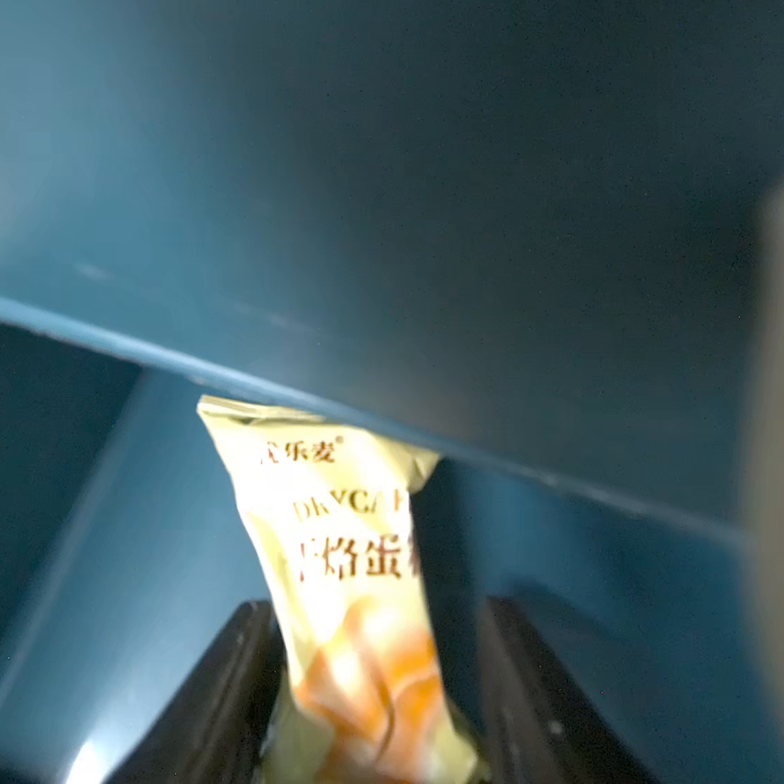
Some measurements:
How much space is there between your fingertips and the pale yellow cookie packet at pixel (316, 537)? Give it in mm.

roughly 27 mm

